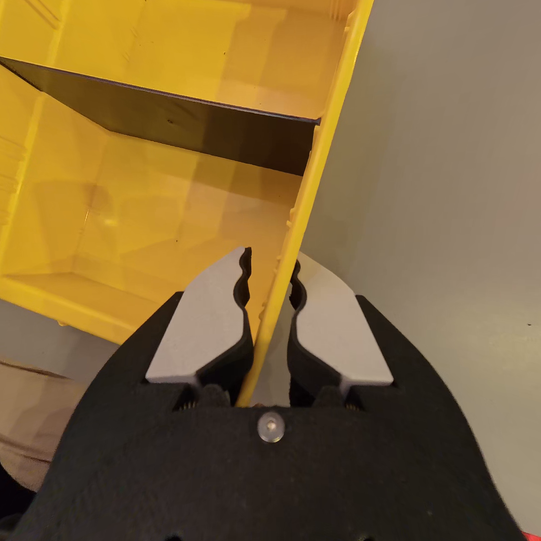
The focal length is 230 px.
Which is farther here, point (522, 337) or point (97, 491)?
point (522, 337)

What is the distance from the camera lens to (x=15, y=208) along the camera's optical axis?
16.2cm

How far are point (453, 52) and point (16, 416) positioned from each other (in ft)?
1.716

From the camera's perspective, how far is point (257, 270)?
186 mm

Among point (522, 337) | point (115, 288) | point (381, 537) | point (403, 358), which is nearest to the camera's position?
point (381, 537)

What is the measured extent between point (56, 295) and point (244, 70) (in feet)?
0.740

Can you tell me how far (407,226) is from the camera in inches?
6.74

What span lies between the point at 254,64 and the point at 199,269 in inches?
6.82

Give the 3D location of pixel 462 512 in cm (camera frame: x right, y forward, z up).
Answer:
(3.3, 3.9, -4.1)

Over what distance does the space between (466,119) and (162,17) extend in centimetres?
26.0

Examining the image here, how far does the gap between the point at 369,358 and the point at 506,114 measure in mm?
217

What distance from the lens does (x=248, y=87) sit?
18.6cm

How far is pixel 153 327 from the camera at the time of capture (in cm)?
7.7

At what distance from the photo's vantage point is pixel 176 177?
19.4 centimetres

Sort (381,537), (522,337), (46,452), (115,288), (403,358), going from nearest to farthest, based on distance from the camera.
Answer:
1. (381,537)
2. (403,358)
3. (522,337)
4. (115,288)
5. (46,452)

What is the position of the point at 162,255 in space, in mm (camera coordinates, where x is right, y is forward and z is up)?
(-94, 197, 12)

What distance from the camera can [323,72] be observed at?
177 millimetres

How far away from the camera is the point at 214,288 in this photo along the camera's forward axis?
9.5cm

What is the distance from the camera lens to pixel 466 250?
16.5cm

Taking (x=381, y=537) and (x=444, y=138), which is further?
(x=444, y=138)

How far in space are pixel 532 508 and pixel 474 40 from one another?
1.091 ft

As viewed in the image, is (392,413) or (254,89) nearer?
(392,413)

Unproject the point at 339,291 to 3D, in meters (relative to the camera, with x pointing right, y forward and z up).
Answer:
(0.029, 0.095, -0.009)
